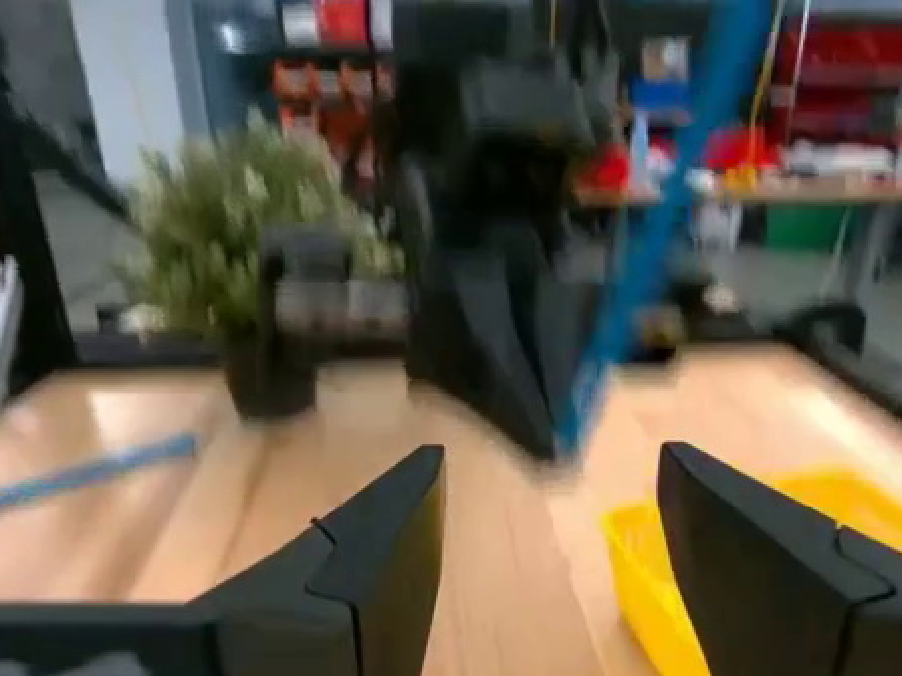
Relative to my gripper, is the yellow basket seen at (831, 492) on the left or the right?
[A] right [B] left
[A]
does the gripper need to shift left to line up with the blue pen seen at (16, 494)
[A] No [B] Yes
[B]
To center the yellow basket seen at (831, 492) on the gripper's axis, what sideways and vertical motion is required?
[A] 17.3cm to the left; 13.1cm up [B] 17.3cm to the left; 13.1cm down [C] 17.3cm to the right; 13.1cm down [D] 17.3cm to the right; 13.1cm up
[C]
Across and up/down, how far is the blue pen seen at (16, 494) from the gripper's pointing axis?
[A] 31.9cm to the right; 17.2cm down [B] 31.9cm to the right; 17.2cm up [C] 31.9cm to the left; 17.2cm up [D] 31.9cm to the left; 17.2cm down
[D]
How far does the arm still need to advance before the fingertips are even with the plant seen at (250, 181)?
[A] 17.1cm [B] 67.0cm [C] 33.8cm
[C]
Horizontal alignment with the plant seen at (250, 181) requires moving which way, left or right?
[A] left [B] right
[A]
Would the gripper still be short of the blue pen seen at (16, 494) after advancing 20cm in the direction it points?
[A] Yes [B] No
[A]
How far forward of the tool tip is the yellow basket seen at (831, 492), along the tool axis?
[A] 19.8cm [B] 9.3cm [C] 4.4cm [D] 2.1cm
[A]
